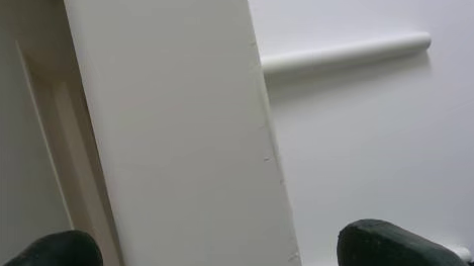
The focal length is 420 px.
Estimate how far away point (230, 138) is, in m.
0.109
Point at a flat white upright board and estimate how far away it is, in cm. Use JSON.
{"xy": [184, 184], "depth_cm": 11.1}
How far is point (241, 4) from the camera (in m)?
0.104
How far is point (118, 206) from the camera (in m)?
0.111
